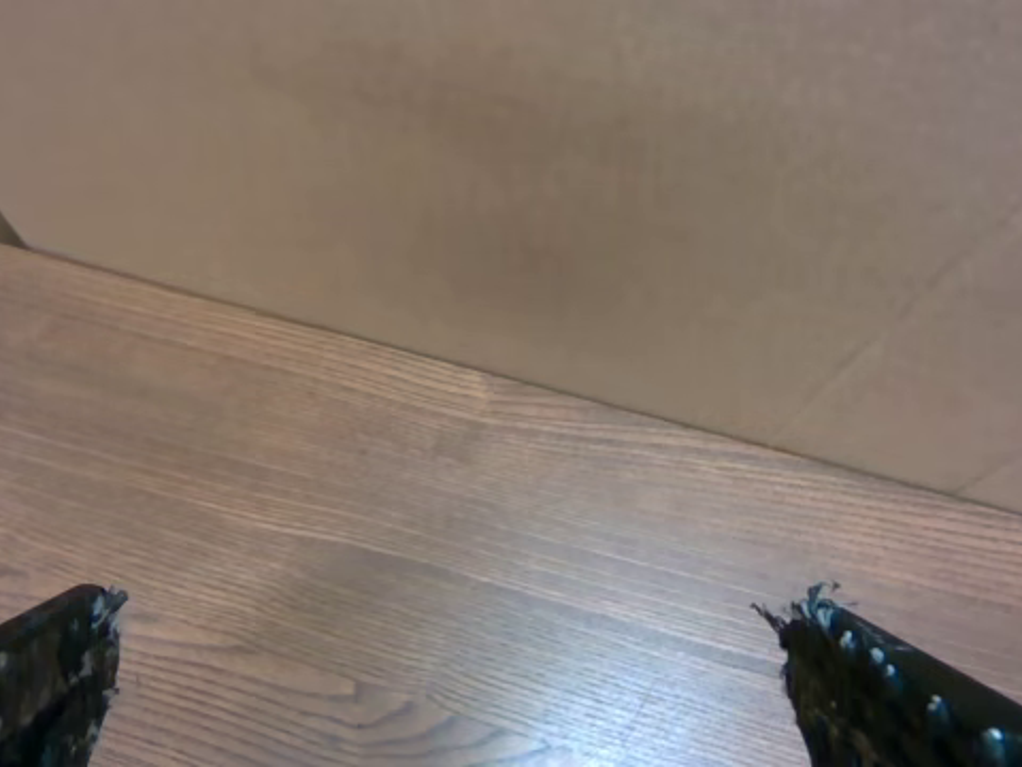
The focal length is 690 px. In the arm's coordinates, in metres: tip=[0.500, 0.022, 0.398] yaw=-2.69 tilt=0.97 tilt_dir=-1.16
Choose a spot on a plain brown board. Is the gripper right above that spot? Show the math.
Plain brown board: at (633, 201)
Where the gripper would land: (424, 739)
Error right in the picture ≈ 0.104 m
Error up in the picture ≈ 0.258 m
Picture right, in the arm's axes = (cos(yaw), sin(yaw)) = (cos(-2.69), sin(-2.69)) = (-0.900, -0.436)
Picture up, in the arm's axes = (-sin(yaw), cos(yaw)) = (0.436, -0.900)
Move = error right · picture right + error up · picture up = 0.104 · (-0.900, -0.436) + 0.258 · (0.436, -0.900) = (0.019, -0.278) m
New position = tip + move = (0.500, 0.022) + (0.019, -0.278) = (0.519, -0.256) m
Length of the move = √(0.019² + (-0.278)²) = 0.279 m
Lined up (within 0.02 m)? 0.279 ≥ 0.02, so no
